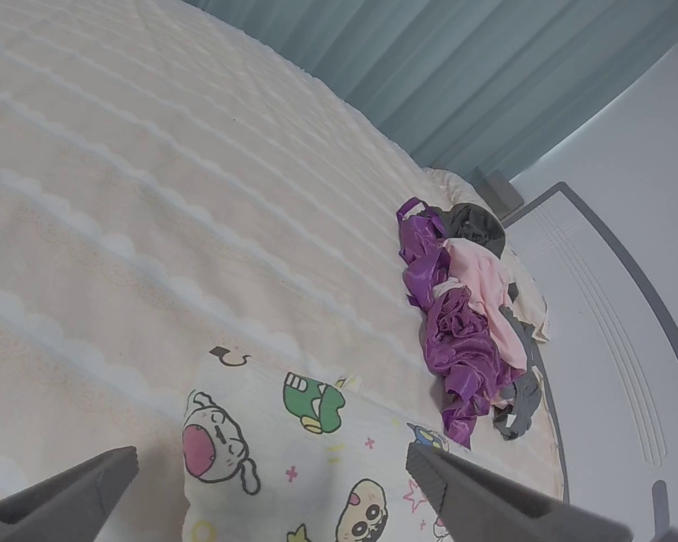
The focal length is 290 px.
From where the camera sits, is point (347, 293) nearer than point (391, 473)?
No

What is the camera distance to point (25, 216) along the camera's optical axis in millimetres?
121

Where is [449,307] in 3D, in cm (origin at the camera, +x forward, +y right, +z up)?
(37.9, 14.7, -4.5)

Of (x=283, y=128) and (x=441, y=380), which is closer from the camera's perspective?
(x=441, y=380)

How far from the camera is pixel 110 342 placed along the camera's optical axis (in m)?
0.127

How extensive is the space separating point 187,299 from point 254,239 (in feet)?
0.327

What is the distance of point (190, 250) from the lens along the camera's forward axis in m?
0.204

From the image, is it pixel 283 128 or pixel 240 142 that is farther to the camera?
pixel 283 128

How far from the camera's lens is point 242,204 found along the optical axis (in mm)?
279

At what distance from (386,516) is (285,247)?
24.3 centimetres

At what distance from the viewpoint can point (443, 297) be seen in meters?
0.390

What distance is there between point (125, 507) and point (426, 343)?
1.166ft

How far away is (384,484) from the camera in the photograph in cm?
15.0

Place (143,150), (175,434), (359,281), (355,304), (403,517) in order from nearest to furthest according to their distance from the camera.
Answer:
(175,434) → (403,517) → (143,150) → (355,304) → (359,281)

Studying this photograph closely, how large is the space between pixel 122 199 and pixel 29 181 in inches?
3.03

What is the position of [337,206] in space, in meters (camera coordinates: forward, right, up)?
(0.427, -0.001, 0.095)

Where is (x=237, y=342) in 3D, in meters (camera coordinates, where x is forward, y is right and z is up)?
(0.190, -0.071, -0.050)

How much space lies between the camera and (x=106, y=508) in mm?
47

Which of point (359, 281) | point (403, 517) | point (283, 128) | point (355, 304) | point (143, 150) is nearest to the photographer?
point (403, 517)

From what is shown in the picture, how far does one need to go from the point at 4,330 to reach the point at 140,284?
0.294 feet

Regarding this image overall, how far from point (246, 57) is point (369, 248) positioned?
2.072 feet

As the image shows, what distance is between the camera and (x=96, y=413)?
0.102 metres

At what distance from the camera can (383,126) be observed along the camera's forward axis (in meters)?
1.386
